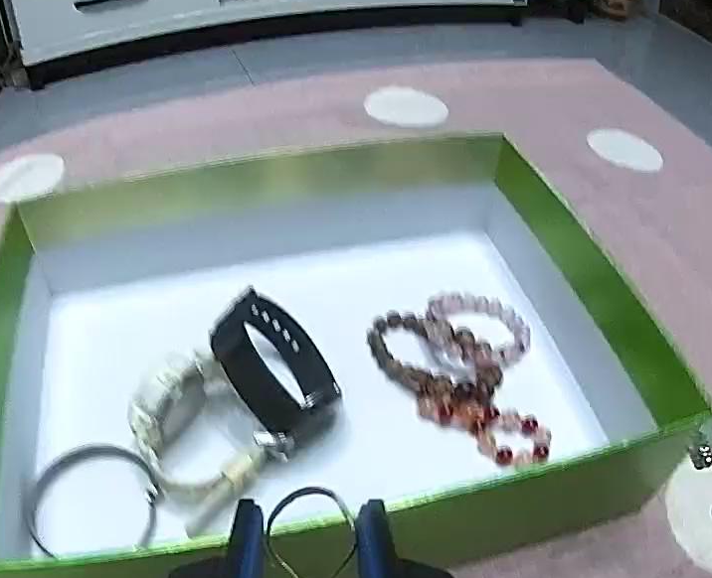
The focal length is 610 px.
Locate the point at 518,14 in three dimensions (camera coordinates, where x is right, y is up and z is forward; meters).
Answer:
(0.596, 1.003, 2.006)

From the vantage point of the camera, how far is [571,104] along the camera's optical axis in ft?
1.791

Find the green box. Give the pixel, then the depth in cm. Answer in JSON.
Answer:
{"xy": [68, 577], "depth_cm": 15.4}

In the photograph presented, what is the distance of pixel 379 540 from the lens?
0.336ft

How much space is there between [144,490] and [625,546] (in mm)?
213

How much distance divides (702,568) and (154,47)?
186.3cm

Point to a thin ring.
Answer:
[304, 542]

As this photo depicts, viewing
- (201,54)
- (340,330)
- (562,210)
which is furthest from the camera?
(201,54)

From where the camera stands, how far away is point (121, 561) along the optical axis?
0.500 feet

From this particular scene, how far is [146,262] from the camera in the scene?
12.93 inches

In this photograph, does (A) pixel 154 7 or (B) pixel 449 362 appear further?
(A) pixel 154 7

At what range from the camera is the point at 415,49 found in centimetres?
179.0

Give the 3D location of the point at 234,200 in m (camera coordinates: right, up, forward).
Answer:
(-0.064, 0.048, 0.319)

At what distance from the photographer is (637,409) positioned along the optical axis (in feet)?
0.800

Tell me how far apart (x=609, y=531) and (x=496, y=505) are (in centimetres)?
9.0

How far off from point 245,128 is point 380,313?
23.2 cm

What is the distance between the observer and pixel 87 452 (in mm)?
249

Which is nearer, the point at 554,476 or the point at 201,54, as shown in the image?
the point at 554,476

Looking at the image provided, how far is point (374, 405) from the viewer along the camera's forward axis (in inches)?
11.08
